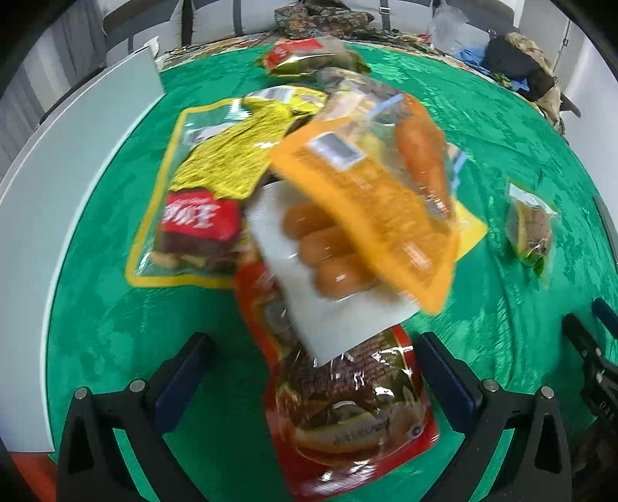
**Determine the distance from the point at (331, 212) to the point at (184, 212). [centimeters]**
The straight-line distance between the point at (331, 212) and the point at (184, 212) is 7.6 centimeters.

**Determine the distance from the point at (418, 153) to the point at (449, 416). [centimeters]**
The straight-line distance between the point at (418, 153) and the point at (449, 416) is 14.0 centimeters.

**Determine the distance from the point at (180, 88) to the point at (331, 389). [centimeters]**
The straight-line distance between the point at (180, 88) and the point at (331, 389) is 44.8 centimeters.

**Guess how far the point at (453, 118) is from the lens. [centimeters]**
In this image, the depth of the point at (453, 118) is roughly 21.3 centimeters.

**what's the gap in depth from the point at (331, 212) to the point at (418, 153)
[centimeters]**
The depth gap between the point at (331, 212) and the farther point at (418, 153) is 3.5 centimeters.

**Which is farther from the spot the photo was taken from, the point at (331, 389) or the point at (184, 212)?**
Between the point at (184, 212) and the point at (331, 389), the one that lies farther from the camera is the point at (184, 212).

